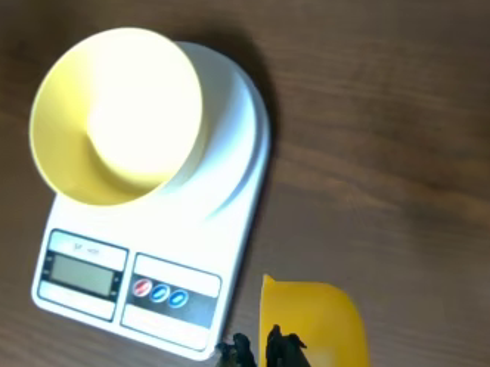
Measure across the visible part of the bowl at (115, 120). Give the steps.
Real size ≈ 11.3 cm
Opposite edges: (101, 32), (130, 202)
Apparent size = √((130 - 101)² + (202 - 32)²) = 172 px
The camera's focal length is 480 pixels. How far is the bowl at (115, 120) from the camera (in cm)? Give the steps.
Depth = focal length · real size / apparent size = 480 · 11.3 / 172 = 31.5 cm
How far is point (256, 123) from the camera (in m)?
0.330
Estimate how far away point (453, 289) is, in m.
0.320
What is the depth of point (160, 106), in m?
0.340
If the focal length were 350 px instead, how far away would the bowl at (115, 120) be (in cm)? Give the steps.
Depth = focal length · real size / apparent size = 350 · 11.3 / 172 = 23.0 cm
